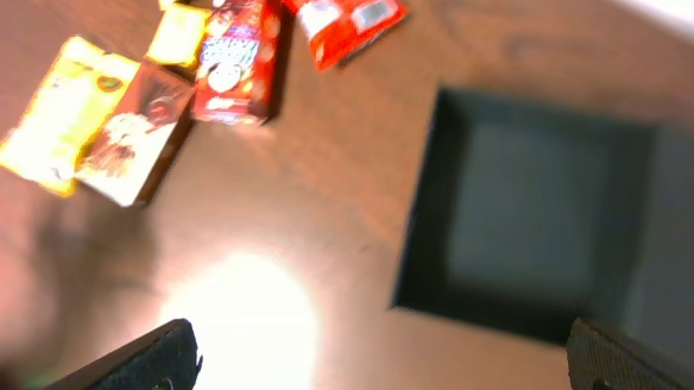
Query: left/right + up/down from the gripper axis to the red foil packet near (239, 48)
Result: Left 145mm, up 55mm
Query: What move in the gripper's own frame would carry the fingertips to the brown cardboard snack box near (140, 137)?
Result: Left 257mm, down 33mm, forward 334mm
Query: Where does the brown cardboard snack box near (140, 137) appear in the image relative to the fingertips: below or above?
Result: Above
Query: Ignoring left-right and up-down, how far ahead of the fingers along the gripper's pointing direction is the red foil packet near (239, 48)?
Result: 356mm
